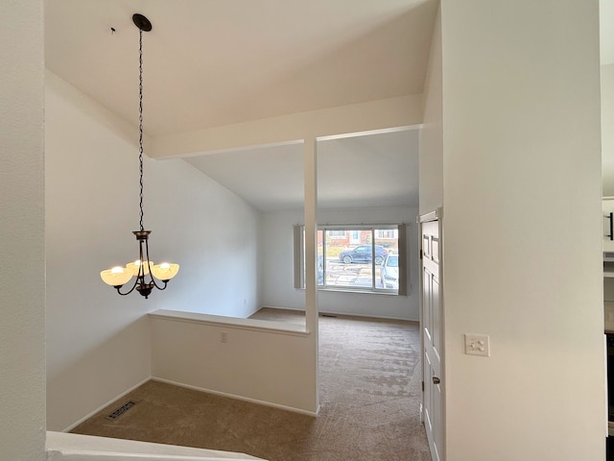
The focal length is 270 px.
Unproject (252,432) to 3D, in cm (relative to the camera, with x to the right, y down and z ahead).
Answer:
(-49, 181, 242)

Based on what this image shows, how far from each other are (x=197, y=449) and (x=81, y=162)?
2.95 meters

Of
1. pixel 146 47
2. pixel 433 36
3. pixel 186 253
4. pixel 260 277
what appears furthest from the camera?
pixel 260 277

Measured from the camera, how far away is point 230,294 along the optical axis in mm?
5211

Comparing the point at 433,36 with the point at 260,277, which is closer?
the point at 433,36

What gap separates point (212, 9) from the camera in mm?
1738

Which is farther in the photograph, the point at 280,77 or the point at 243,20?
the point at 280,77

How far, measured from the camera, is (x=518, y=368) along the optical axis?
142 centimetres

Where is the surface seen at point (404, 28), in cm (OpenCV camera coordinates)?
(62, -129, 173)

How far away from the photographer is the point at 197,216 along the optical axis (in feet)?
13.9

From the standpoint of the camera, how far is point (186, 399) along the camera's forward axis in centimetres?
292

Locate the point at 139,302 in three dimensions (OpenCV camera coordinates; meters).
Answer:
(-1.98, 0.85, 3.20)

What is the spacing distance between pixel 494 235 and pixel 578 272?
0.41 m

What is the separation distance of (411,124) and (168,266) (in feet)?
7.63

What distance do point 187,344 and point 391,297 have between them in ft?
13.2

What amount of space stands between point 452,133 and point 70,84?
3304 millimetres

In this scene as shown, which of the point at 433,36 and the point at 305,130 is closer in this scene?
the point at 433,36

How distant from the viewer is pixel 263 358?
278 centimetres

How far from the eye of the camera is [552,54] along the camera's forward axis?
138cm

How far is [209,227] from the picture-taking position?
15.0 ft

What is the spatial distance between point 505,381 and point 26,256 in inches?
76.6

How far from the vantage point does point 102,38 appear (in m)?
2.06

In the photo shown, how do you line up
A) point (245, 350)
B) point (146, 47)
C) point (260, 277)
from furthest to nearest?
point (260, 277)
point (245, 350)
point (146, 47)
